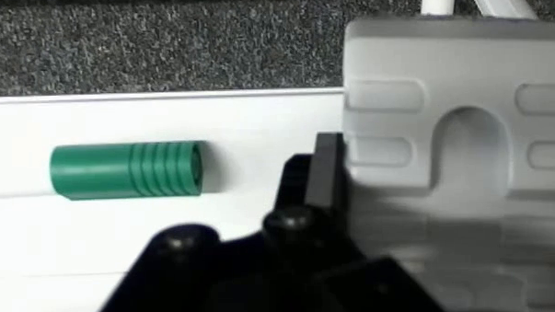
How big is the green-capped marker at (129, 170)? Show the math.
Real size ~ 4.4 cm
Endpoints: (50, 173), (201, 168)
Apparent size = sqrt((201 - 50)**2 + (173 - 168)**2) = 151 px
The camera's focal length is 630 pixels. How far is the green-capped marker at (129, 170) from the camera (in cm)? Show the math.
Distance from the camera = focal length * real size / apparent size = 630 * 4.4 / 151 = 18.4 cm
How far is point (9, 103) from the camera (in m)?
0.19
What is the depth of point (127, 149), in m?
0.19
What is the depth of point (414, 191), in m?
0.16
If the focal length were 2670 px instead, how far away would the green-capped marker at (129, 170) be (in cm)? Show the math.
Distance from the camera = focal length * real size / apparent size = 2670 * 4.4 / 151 = 77.8 cm
